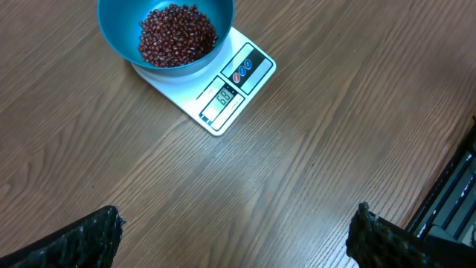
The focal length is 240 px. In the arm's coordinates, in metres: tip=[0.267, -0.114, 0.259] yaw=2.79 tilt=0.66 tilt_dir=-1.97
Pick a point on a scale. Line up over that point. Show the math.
Scale: at (212, 93)
Where the gripper would land: (231, 193)
Gap right in the image ≈ -0.032 m
Gap up in the image ≈ 0.147 m
Image right, in the arm's axes = (cos(yaw), sin(yaw)) = (cos(2.79), sin(2.79)) = (-0.939, 0.344)
Image up, in the arm's axes = (-sin(yaw), cos(yaw)) = (-0.344, -0.939)
Move = gap right × image right + gap up × image up = -0.032 × (-0.939, 0.344) + 0.147 × (-0.344, -0.939) = (-0.021, -0.149) m
Goal = tip + move = (0.267, -0.114) + (-0.021, -0.149) = (0.246, -0.263) m
Distance to move = √((-0.021)² + (-0.149)²) = 0.150 m
Lined up before the move (within 0.02 m)? 0.150 ≥ 0.02, so no
